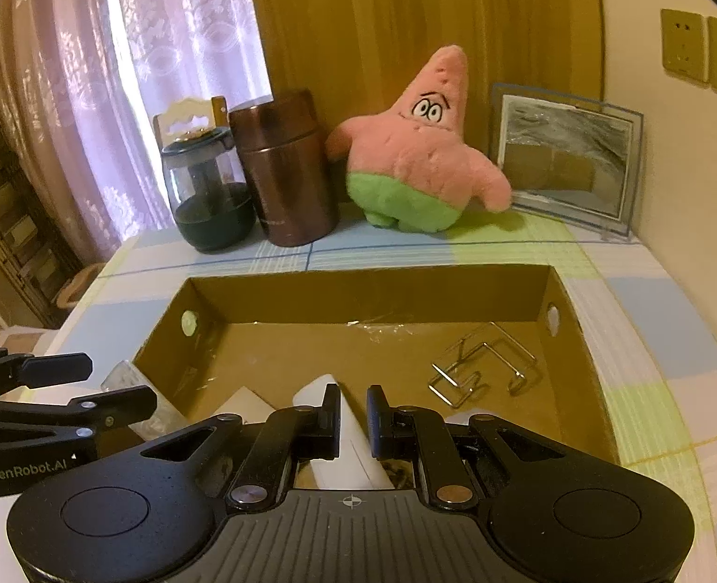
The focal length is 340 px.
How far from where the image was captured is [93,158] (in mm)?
1203

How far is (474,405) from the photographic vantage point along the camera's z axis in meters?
0.24

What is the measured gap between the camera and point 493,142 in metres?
0.43

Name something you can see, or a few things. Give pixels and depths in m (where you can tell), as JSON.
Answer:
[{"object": "open cardboard box", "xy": [365, 297], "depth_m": 0.300}, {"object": "flat white packet", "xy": [352, 430], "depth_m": 0.203}, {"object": "bent wire rack", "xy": [482, 369]}]

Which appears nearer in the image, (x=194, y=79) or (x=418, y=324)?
(x=418, y=324)

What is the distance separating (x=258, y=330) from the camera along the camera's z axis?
0.33 meters

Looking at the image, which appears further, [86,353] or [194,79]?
[194,79]

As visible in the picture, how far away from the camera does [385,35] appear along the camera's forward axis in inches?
14.46

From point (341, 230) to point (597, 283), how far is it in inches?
12.70

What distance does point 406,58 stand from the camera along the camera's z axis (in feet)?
1.27

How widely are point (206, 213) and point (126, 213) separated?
1366mm

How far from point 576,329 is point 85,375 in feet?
1.08

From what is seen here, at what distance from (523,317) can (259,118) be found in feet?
1.14

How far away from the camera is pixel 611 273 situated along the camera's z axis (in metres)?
0.33

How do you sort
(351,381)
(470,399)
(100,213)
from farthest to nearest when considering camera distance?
(100,213) > (351,381) > (470,399)

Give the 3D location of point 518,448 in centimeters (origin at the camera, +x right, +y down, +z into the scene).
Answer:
(3.9, 3.7, 7.3)

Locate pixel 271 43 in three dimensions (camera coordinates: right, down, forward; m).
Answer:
(-0.113, -0.334, 0.374)

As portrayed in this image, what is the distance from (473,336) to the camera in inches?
11.46
